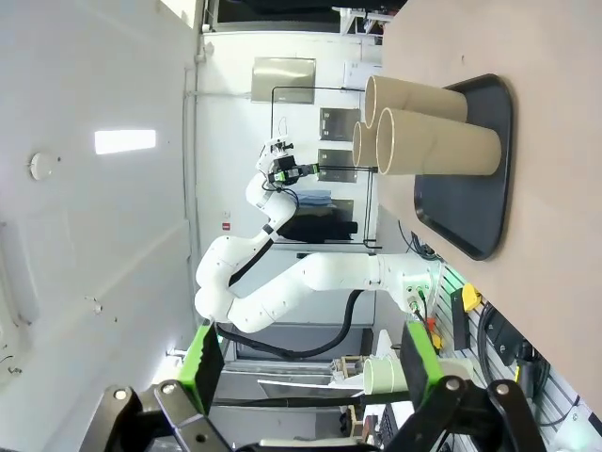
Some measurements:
does the spot at pixel 341,403 sit further than 100 cm away from the lens
Reply YES or NO. NO
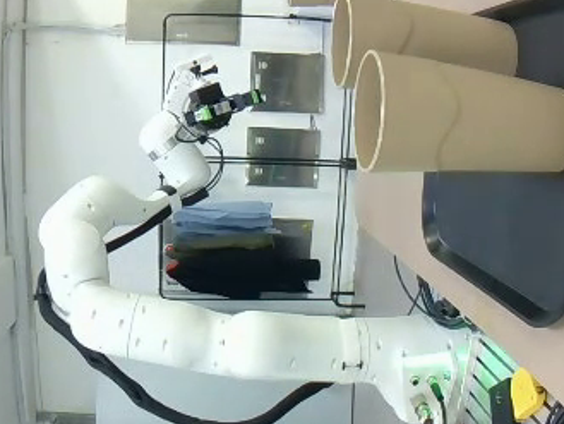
does the spot at pixel 30,349 sit further than 300 cm away from the lens
Reply YES or NO. YES
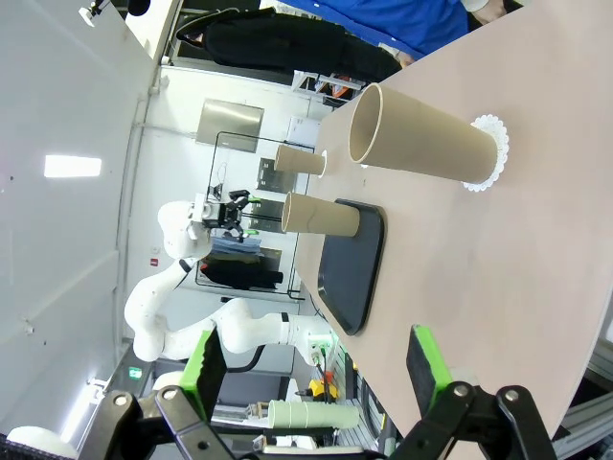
does the spot at pixel 238,183 sit further than 1000 cm away from the lens
Reply YES or NO. NO
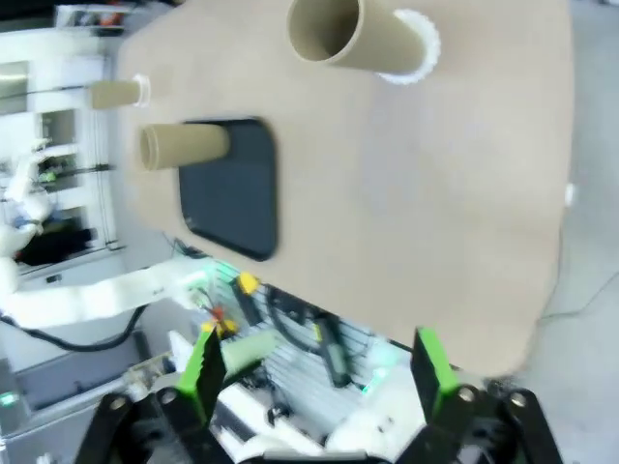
does the spot at pixel 393,363 sit further than 89 cm away from the lens
Reply YES or NO. NO
